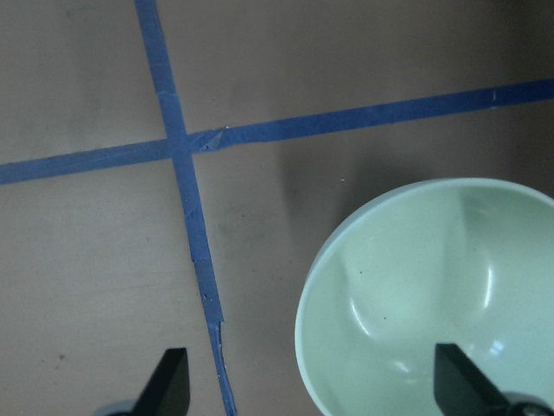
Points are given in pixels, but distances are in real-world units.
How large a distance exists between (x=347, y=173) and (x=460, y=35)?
83mm

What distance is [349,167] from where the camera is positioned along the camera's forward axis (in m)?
0.21

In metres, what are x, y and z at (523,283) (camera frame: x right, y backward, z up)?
(0.123, -0.201, -0.037)

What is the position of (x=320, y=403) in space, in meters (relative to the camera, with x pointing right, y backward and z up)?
(0.020, -0.181, -0.087)

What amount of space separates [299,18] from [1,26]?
139 mm

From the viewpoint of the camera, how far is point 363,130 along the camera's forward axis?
203mm

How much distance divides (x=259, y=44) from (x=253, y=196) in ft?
0.24

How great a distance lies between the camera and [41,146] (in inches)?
7.98

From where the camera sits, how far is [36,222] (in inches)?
8.42

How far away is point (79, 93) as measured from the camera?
196 mm

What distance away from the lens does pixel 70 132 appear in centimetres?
20.1

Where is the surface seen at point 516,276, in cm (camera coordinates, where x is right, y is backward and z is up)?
(12.1, -20.3, -3.4)

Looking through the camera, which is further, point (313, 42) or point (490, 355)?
point (490, 355)

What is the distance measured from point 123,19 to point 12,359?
0.661 feet

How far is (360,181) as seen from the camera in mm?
210

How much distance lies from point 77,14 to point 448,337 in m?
0.25

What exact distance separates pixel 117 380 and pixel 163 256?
0.284 feet

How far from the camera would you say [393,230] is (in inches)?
8.33

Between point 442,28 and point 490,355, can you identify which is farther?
point 490,355

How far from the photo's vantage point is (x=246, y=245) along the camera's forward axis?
0.22m
